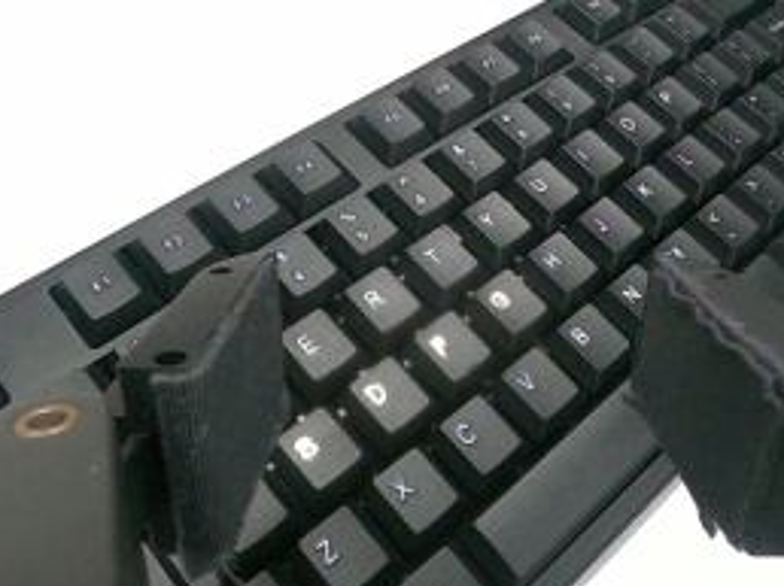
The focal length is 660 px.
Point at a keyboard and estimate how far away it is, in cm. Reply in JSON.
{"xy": [627, 132], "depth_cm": 18.5}
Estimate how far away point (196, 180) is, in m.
0.18
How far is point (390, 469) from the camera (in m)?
0.14
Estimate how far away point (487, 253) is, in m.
0.16
